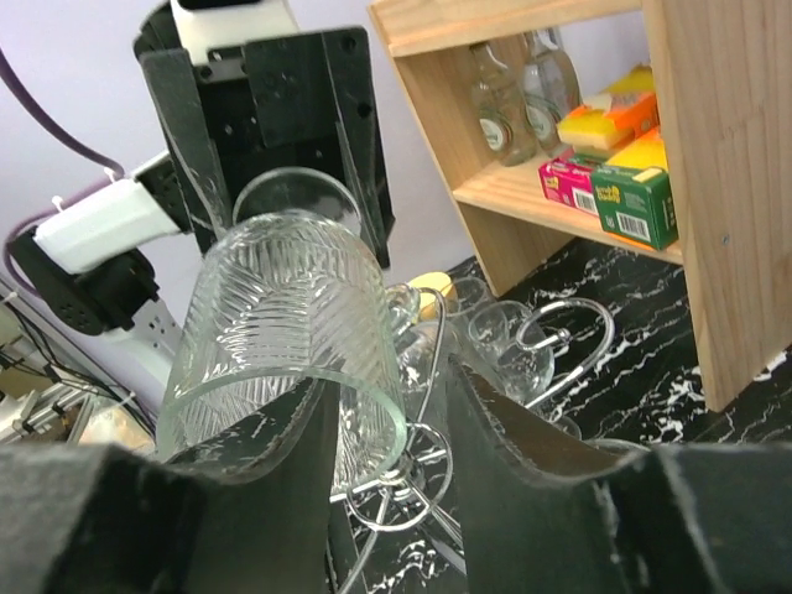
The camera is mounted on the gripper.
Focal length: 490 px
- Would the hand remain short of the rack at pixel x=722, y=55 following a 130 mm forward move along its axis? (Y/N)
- Y.
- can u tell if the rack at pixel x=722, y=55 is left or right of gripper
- Relative to the gripper, the rack at pixel x=722, y=55 is on the right.
